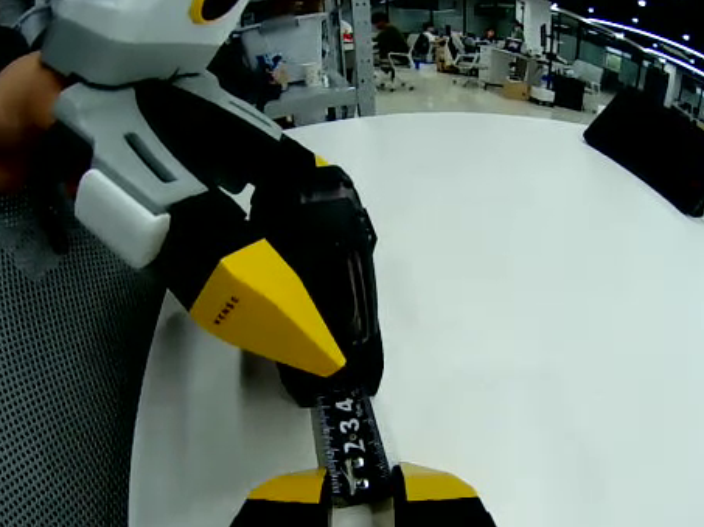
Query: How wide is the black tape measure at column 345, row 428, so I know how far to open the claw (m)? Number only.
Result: 0.025
